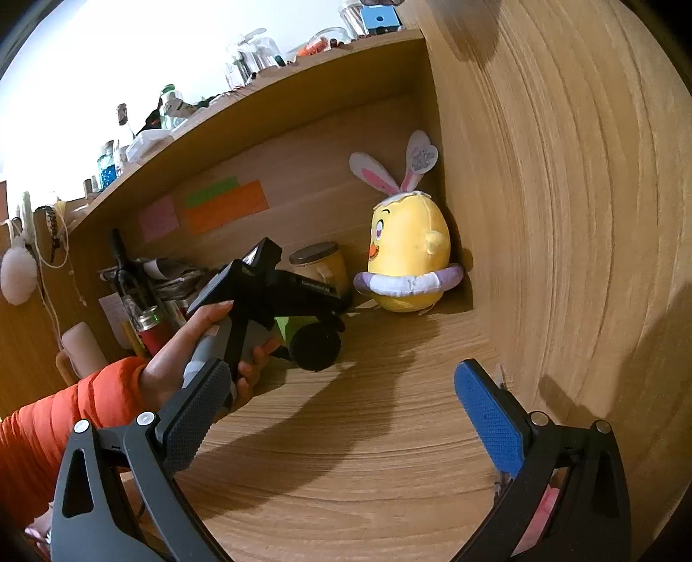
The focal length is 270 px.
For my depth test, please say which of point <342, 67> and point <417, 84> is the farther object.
point <417, 84>
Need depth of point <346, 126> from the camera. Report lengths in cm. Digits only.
41.8
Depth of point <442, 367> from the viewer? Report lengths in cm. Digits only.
27.3
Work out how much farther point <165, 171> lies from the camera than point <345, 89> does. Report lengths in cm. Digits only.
5.5
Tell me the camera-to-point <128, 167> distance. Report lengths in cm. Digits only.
27.4
